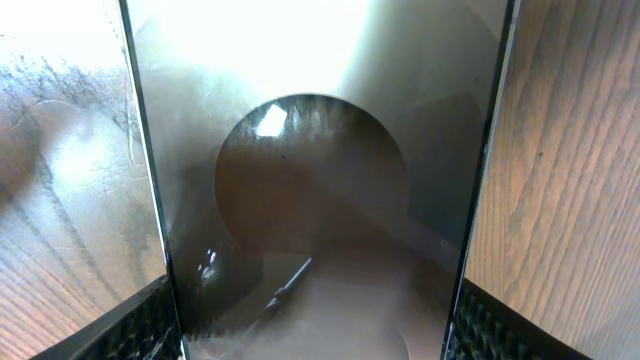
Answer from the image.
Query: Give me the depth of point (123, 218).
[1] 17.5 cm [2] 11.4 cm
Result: [1] 17.5 cm
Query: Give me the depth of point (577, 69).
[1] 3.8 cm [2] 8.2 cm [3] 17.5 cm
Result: [3] 17.5 cm
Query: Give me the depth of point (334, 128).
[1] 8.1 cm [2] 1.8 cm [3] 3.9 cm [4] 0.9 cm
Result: [1] 8.1 cm
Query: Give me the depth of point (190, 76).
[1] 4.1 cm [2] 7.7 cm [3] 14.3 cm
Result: [2] 7.7 cm
